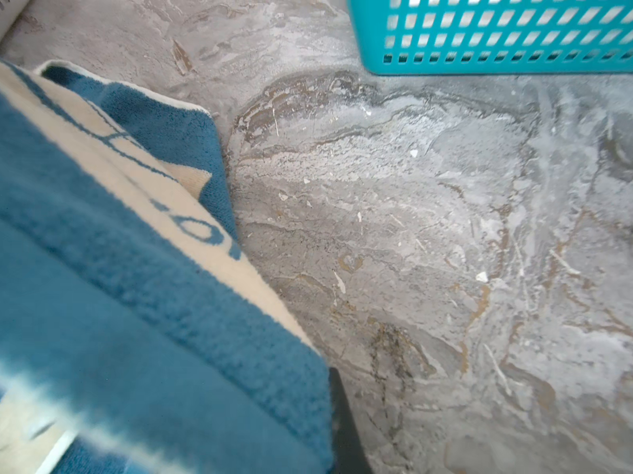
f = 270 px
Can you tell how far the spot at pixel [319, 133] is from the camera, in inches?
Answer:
7.8 in
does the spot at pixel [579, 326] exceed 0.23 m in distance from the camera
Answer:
No
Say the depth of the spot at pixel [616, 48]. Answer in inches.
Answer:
6.5 in
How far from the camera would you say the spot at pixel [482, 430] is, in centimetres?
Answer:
12.6 cm
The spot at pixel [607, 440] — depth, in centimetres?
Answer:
11.9 cm
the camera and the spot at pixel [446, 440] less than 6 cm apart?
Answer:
No
